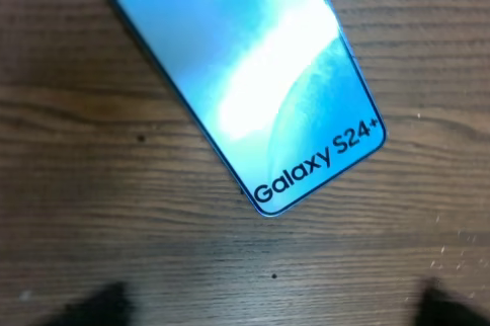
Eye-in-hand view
Question: The gripper needs to line up with the phone seen at column 252, row 57; what side-to-side move does that take? [inches] Just the number. Count right as positive.
Answer: -0.4

Question: How far forward is the phone seen at column 252, row 57, measured from the fingertips along where the gripper points? [inches] Just the number.
Answer: 3.1

Question: Up or down from the gripper's aim in the wrist cam: how far to the phone seen at column 252, row 57? [inches] Just the number. Count down as positive.
Answer: -2.3

